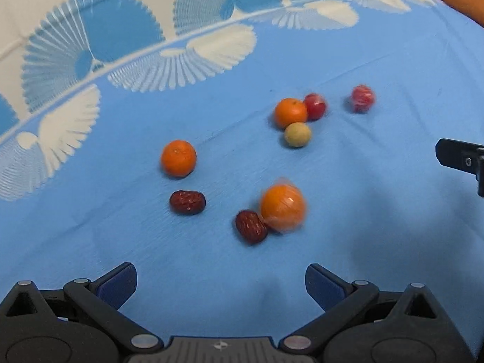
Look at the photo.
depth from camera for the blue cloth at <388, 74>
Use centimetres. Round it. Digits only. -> 30
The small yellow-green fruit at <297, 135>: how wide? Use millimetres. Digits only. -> 29
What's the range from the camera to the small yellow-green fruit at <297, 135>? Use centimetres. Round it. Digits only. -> 25
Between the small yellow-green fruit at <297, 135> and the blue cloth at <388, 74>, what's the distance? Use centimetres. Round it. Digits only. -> 22
